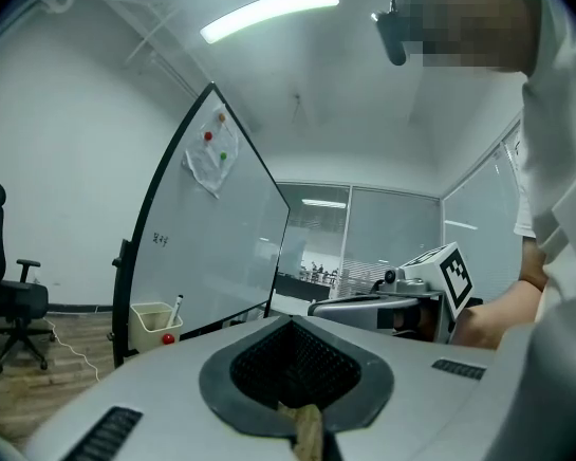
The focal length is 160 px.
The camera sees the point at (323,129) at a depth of 2.40 metres.
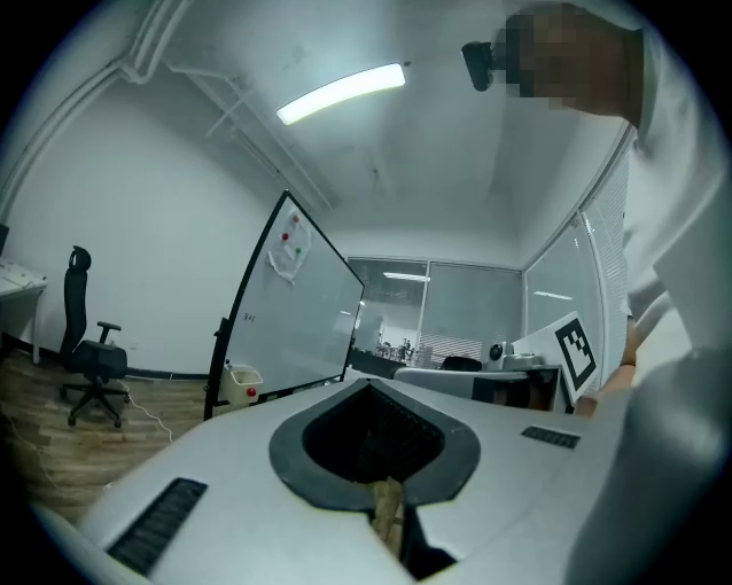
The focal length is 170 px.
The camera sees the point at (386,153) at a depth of 2.08 metres.
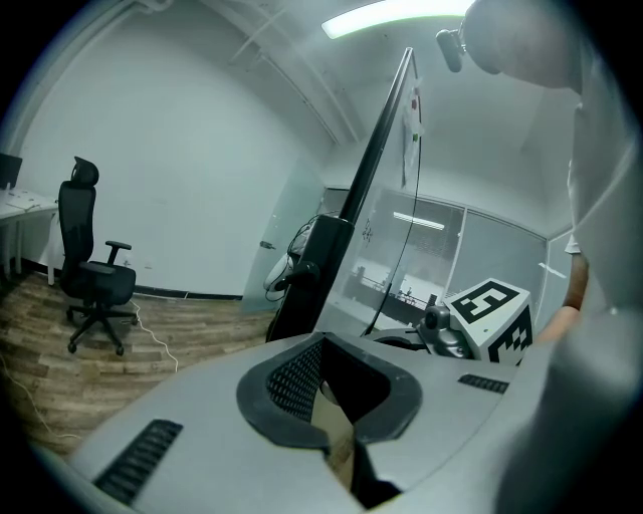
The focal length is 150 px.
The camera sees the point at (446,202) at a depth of 1.53 metres.
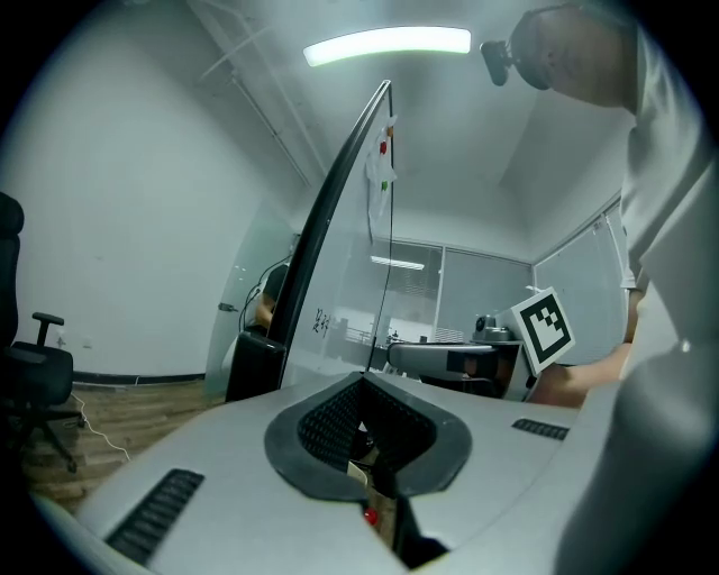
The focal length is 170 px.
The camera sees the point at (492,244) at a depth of 1.84 metres.
